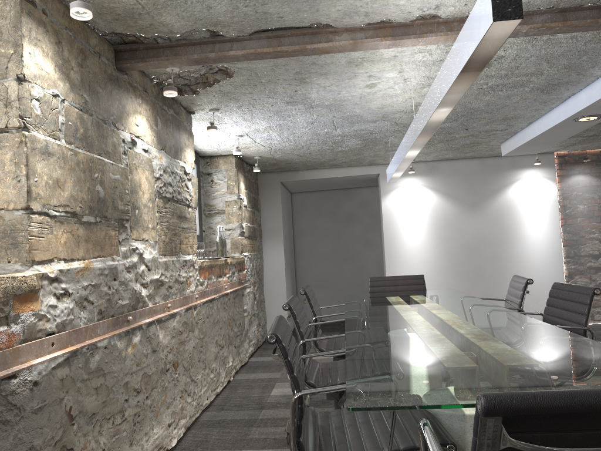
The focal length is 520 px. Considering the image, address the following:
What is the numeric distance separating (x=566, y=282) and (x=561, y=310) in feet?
13.3

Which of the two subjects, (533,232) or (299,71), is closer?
(299,71)

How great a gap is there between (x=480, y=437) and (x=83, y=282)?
169 cm

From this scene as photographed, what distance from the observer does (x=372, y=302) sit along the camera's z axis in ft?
11.9

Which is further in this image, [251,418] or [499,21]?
[251,418]

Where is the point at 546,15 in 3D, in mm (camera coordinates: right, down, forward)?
(1153, -985, 2443)

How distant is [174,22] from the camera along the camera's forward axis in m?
2.34

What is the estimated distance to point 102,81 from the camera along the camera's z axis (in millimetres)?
2394

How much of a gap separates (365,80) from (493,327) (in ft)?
5.75

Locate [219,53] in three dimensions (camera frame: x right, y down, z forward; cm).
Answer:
(-39, -84, 253)

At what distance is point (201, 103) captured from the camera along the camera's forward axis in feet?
11.8

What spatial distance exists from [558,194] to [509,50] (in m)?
4.14

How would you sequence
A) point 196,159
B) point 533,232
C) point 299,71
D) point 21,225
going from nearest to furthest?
point 21,225 → point 299,71 → point 196,159 → point 533,232

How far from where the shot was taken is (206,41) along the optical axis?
2555 millimetres

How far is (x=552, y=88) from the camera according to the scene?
3708 millimetres

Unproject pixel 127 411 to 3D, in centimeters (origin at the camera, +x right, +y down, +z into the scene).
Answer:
(-81, 87, 244)

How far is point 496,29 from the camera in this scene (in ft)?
4.34

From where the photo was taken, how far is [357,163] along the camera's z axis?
257 inches

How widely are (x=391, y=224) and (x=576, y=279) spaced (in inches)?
88.3

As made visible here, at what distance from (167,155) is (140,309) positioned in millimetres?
1044

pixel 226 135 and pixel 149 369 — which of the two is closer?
pixel 149 369

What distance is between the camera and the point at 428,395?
4.35ft

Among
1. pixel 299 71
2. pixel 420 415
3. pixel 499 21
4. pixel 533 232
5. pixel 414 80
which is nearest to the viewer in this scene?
pixel 499 21
